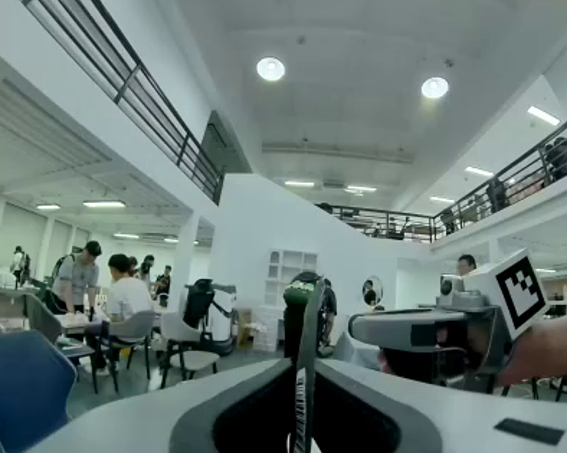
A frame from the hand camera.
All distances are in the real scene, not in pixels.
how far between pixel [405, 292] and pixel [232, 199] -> Roughly 5.89 m.
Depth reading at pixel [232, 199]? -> Roughly 5.40 m.
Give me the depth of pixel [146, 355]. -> Roughly 2.01 m.
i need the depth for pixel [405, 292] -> Roughly 6.12 m.
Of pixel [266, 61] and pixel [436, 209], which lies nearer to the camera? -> Pixel [266, 61].
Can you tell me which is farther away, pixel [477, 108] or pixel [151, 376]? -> Pixel [477, 108].
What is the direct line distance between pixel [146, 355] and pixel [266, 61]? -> Roughly 5.26 m.
